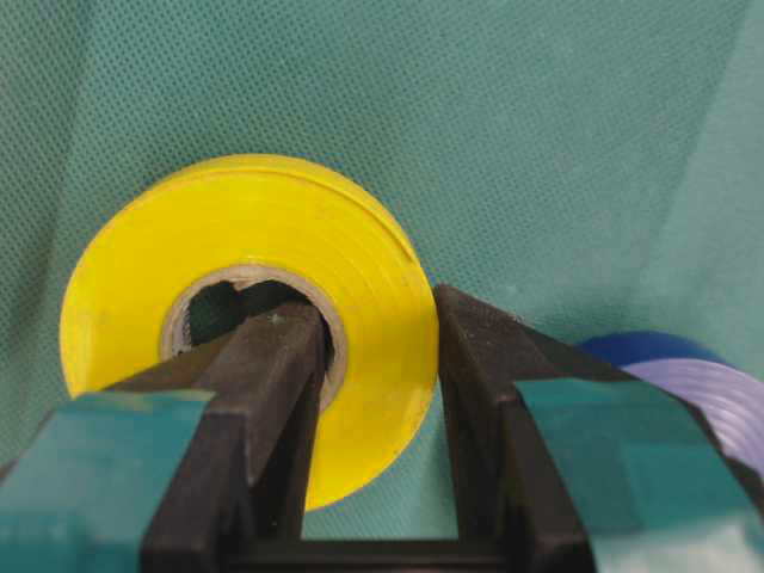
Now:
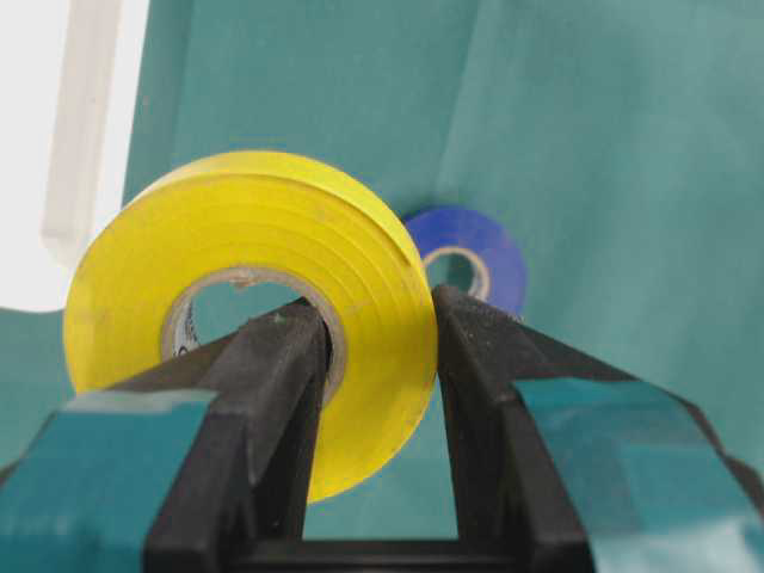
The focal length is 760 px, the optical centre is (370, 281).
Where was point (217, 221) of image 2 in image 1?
moved
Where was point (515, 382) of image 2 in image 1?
on the gripper
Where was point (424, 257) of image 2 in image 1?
hidden
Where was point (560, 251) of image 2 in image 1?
out of view
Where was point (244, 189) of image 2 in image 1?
moved
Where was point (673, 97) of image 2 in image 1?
out of view
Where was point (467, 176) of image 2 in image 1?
[702, 270]
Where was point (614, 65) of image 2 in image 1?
out of view
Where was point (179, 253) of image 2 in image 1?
moved
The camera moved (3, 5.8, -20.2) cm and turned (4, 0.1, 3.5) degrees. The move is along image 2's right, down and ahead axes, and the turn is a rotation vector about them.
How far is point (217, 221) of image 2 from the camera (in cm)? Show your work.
Same point in image 1: it moved, so can't triangulate
Estimated depth ≈ 13.6 cm
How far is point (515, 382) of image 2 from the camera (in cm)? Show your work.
Same point in image 1: it moves with the camera, so can't triangulate
Estimated depth ≈ 9.5 cm
